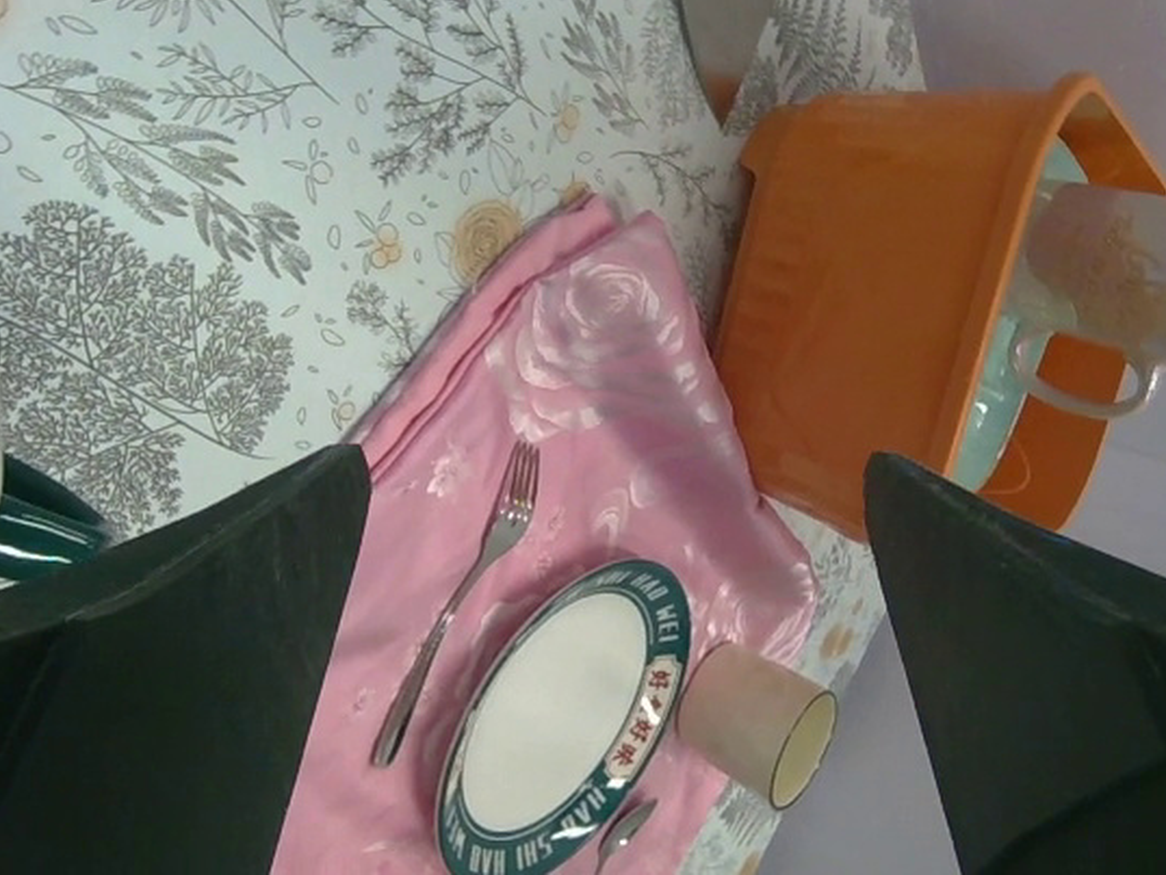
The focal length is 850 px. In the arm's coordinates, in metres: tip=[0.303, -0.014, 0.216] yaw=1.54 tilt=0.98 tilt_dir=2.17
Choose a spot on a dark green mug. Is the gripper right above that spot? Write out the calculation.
Dark green mug: pixel (42, 529)
Going straight down, the gripper lands at: (137, 277)
Gap right in the picture: about -0.063 m
Gap up in the picture: about -0.023 m
Picture right, in the arm's axes = (cos(yaw), sin(yaw)) = (cos(1.54), sin(1.54)) = (0.031, 1.000)
Picture up, in the arm's axes = (-sin(yaw), cos(yaw)) = (-1.000, 0.031)
Move = gap right * picture right + gap up * picture up = -0.063 * (0.031, 1.000) + (-0.023) * (-1.000, 0.031) = (0.021, -0.064) m
Goal = tip + move = (0.303, -0.014) + (0.021, -0.064) = (0.324, -0.078) m
Distance to move = sqrt(0.021^2 + (-0.064)^2) = 0.067 m
Lined up (within 0.02 m)? 0.067 >= 0.02, so no
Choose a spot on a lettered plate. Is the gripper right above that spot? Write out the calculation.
Lettered plate: pixel (573, 711)
Going straight down, the gripper lands at: (137, 277)
Gap right in the picture: about 0.184 m
Gap up in the picture: about -0.302 m
Picture right, in the arm's axes = (cos(yaw), sin(yaw)) = (cos(1.54), sin(1.54)) = (0.031, 1.000)
Picture up, in the arm's axes = (-sin(yaw), cos(yaw)) = (-1.000, 0.031)
Move = gap right * picture right + gap up * picture up = 0.184 * (0.031, 1.000) + (-0.302) * (-1.000, 0.031) = (0.308, 0.175) m
Goal = tip + move = (0.303, -0.014) + (0.308, 0.175) = (0.611, 0.161) m
Distance to move = sqrt(0.308^2 + 0.175^2) = 0.354 m
Lined up (within 0.02 m)? 0.354 >= 0.02, so no
